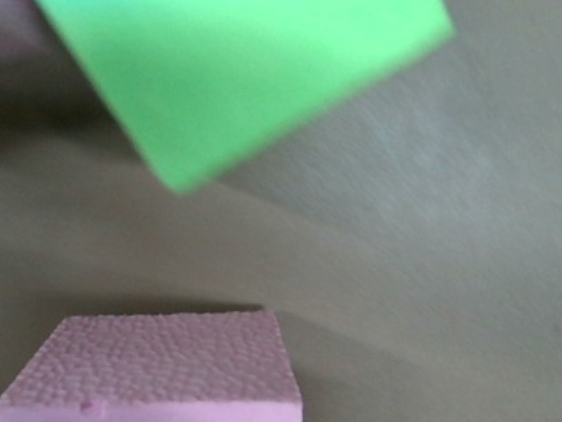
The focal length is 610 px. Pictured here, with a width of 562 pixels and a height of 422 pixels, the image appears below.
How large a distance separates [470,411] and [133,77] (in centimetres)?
14.5

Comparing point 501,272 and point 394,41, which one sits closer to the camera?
point 394,41

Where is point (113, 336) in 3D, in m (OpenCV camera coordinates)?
(-0.043, 0.032, 0.150)

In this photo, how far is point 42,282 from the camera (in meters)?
0.169

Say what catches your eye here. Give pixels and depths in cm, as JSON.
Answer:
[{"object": "green cube", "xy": [209, 7], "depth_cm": 10.6}]

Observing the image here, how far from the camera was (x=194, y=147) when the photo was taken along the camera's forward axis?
110 mm

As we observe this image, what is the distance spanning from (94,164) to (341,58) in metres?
0.086

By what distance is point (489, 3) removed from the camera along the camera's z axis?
17.3 centimetres

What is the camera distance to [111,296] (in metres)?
0.172

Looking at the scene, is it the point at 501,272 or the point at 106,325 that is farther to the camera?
the point at 501,272

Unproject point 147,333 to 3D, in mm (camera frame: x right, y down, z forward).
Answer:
(-35, 32, 153)

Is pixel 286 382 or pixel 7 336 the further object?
pixel 7 336

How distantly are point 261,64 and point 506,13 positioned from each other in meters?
0.095

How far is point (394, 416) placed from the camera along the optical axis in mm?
186

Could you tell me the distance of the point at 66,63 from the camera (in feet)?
0.533

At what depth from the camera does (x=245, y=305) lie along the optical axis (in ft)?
0.581

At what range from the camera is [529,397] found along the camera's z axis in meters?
0.190

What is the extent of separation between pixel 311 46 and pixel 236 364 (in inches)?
2.75
